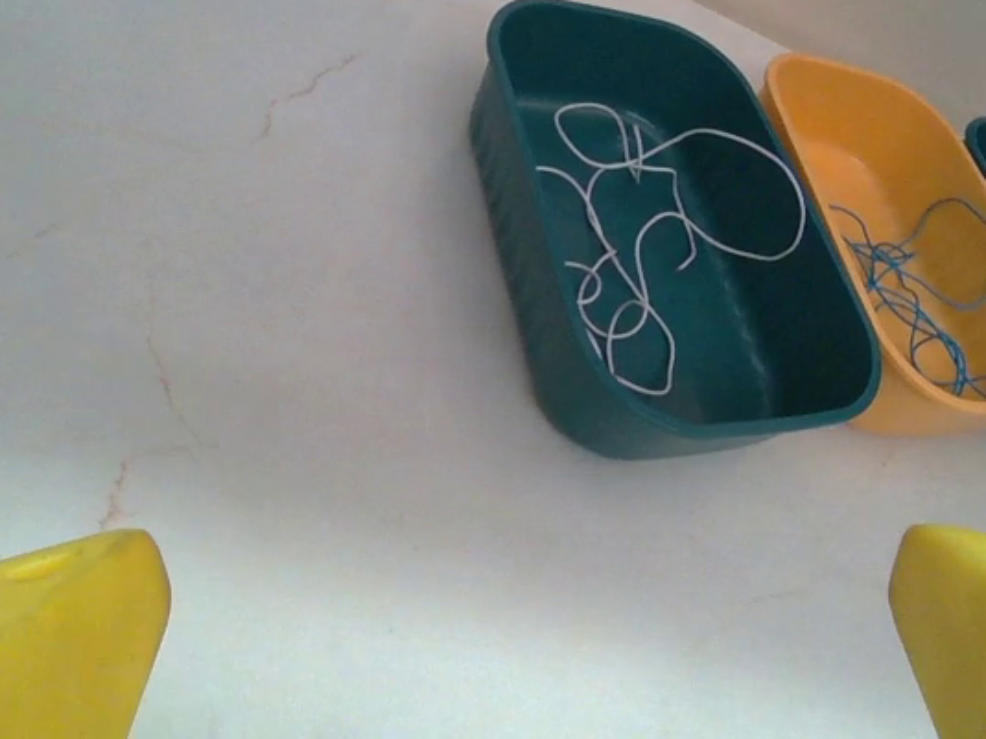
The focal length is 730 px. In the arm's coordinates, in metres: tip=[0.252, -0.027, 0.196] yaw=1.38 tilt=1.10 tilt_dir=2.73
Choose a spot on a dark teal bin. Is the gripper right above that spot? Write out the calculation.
Dark teal bin: at (774, 352)
Spot straight below the gripper: (303, 703)
Offset right in the picture ≈ 0.214 m
Offset up in the picture ≈ 0.167 m
Picture right, in the arm's axes = (cos(yaw), sin(yaw)) = (cos(1.38), sin(1.38)) = (0.190, 0.982)
Picture up, in the arm's axes = (-sin(yaw), cos(yaw)) = (-0.982, 0.190)
Move = offset right × picture right + offset up × picture up = 0.214 × (0.190, 0.982) + 0.167 × (-0.982, 0.190) = (-0.123, 0.242) m
New position = tip + move = (0.252, -0.027) + (-0.123, 0.242) = (0.129, 0.215) m
Length of the move = √((-0.123)² + 0.242²) = 0.271 m
Lined up (within 0.02 m)? 0.271 ≥ 0.02, so no
